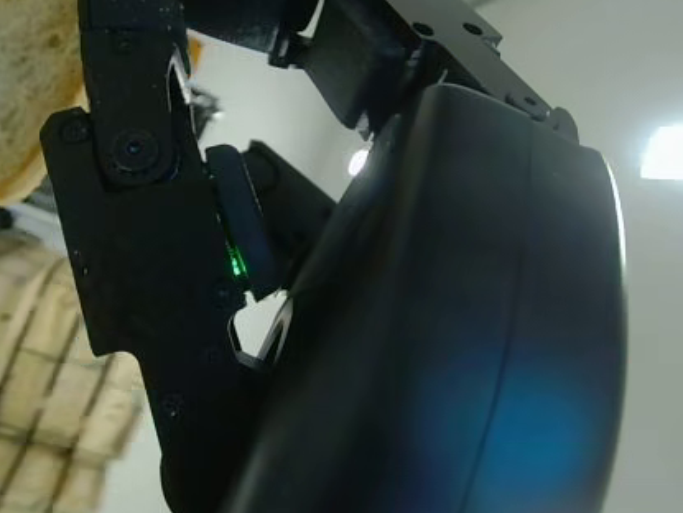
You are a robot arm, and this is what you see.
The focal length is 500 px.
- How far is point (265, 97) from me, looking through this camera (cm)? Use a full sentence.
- Point (265, 97) sits 334.1 centimeters from the camera.
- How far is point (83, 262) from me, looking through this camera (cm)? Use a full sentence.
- Point (83, 262) sits 6.8 centimeters from the camera.
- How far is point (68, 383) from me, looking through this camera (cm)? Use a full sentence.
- Point (68, 383) sits 259.8 centimeters from the camera.
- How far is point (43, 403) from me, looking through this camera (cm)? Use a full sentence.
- Point (43, 403) sits 255.4 centimeters from the camera.
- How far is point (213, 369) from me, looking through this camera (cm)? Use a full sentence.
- Point (213, 369) sits 7.0 centimeters from the camera.
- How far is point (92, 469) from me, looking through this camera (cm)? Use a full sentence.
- Point (92, 469) sits 259.4 centimeters from the camera.
